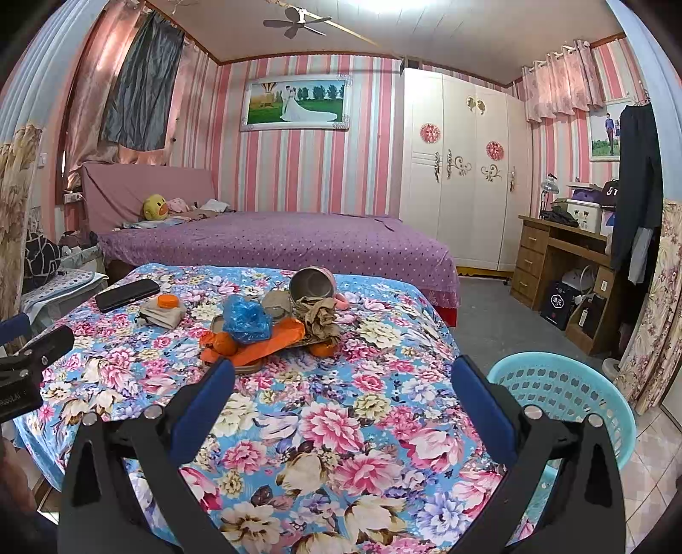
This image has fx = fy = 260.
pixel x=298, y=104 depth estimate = 103.7 inches.
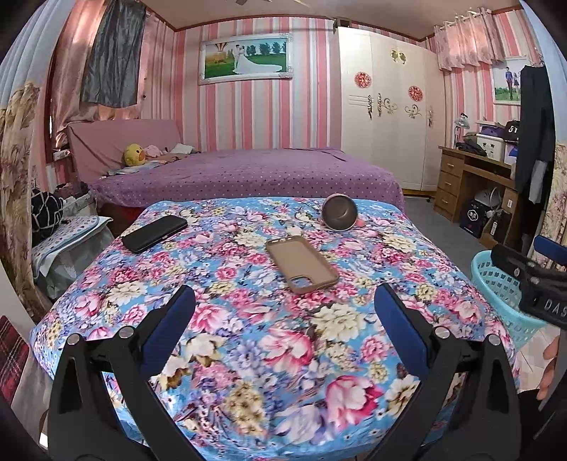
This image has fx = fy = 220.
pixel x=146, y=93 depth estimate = 76.8 inches.
